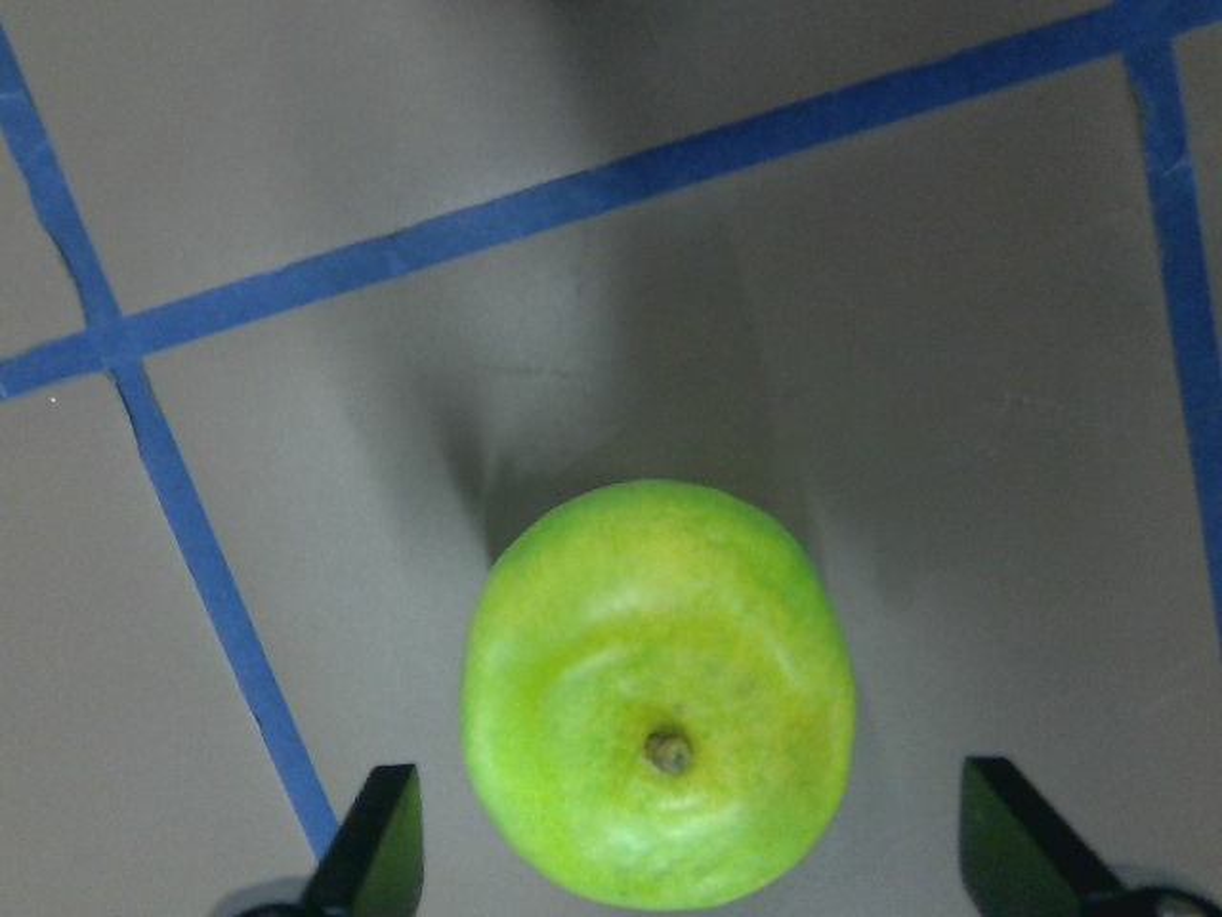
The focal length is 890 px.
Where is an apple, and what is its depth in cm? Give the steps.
Location: (659, 677)
Edge pixels: (463, 694), (854, 694)
Apparent size = 854 - 463 = 391 px
Real size ≈ 7.2 cm
Distance = focal length · real size / apparent size = 890 · 7.2 / 391 = 16.4 cm
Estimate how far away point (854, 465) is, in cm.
20.9
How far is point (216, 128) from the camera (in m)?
0.195
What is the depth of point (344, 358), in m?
0.206
